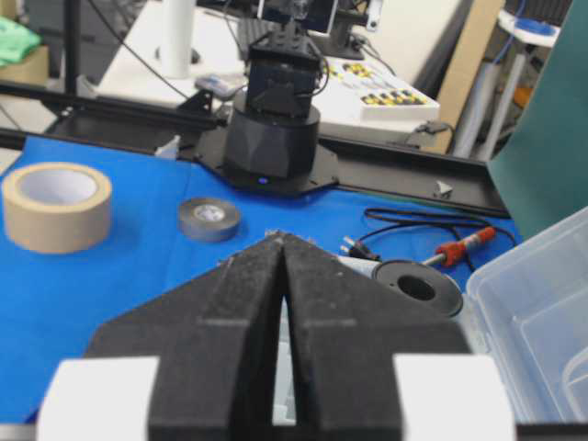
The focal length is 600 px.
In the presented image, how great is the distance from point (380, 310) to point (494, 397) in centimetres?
2.5

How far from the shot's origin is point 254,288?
0.363 ft

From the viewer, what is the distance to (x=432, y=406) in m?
0.078

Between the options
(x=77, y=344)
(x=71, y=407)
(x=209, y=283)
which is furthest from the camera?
(x=77, y=344)

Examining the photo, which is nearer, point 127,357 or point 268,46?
point 127,357

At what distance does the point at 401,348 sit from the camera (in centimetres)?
8.4

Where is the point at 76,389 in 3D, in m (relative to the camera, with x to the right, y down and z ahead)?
(-0.027, 0.021, 0.077)

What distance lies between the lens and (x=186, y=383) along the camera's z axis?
78mm

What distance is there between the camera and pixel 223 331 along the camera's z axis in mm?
88

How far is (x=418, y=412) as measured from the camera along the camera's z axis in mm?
78

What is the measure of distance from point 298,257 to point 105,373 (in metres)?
0.061

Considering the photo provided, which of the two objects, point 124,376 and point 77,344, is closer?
point 124,376

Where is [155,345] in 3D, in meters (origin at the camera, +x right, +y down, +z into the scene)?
(-0.019, 0.016, 0.083)

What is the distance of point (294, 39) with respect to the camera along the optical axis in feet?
2.278

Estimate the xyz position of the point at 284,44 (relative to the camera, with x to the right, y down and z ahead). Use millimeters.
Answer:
(-7, -212, 687)

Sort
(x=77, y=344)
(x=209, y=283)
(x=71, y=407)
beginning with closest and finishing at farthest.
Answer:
(x=71, y=407), (x=209, y=283), (x=77, y=344)

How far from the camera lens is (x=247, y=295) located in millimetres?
106

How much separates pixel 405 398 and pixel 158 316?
4.0 centimetres

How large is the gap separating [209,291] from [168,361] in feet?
0.092

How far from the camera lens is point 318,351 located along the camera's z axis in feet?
0.270

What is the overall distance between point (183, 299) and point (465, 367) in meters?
0.048
